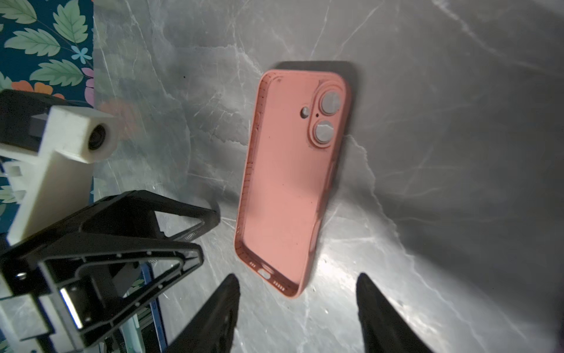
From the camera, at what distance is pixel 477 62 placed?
0.089 metres

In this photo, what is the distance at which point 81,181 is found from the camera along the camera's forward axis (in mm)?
144

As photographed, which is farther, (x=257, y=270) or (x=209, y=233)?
(x=209, y=233)

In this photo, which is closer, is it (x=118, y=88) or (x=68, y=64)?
(x=118, y=88)

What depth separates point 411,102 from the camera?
0.104 m

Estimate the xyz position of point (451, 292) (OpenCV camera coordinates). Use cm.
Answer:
(7.9, 5.7, 9.9)

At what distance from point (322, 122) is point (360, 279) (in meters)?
0.088

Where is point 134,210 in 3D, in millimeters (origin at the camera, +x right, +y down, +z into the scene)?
(-145, 34, 179)

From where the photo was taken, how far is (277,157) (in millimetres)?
151

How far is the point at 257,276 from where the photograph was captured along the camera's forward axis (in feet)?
0.573

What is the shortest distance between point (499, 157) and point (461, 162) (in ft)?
0.043

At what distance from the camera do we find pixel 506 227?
0.087 meters

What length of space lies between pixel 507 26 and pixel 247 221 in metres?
0.188

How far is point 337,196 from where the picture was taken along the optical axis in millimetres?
130

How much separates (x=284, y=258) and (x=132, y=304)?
0.105 meters

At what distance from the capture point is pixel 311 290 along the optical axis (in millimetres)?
144

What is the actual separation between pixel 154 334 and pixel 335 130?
0.387 meters

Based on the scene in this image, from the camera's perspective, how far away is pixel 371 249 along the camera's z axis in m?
0.119

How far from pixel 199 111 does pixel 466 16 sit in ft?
0.711

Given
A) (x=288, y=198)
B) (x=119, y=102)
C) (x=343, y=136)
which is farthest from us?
(x=119, y=102)

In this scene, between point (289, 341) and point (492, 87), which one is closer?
point (492, 87)

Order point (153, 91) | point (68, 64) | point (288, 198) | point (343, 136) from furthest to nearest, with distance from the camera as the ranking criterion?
point (68, 64)
point (153, 91)
point (288, 198)
point (343, 136)

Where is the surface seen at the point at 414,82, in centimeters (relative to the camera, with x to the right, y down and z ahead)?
(6.2, -4.3, 10.3)
